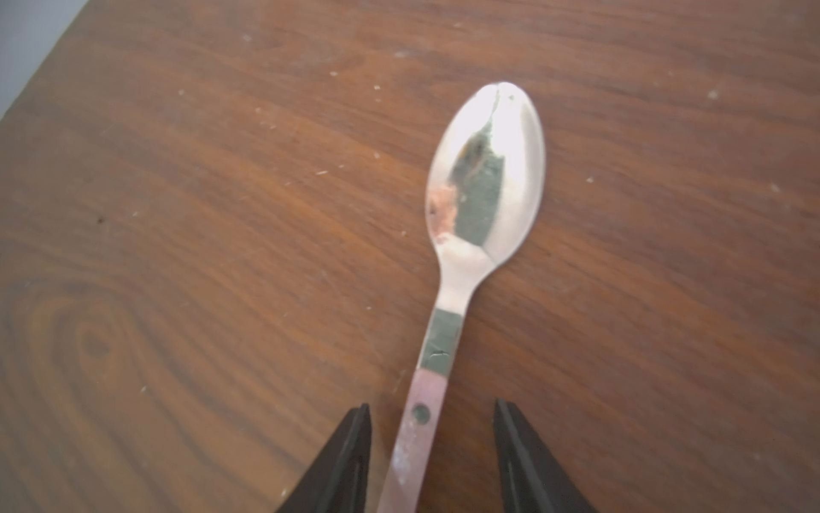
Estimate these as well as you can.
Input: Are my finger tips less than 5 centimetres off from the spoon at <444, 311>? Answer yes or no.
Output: Yes
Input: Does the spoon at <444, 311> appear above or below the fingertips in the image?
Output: Above
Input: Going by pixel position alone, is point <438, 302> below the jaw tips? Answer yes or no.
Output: No
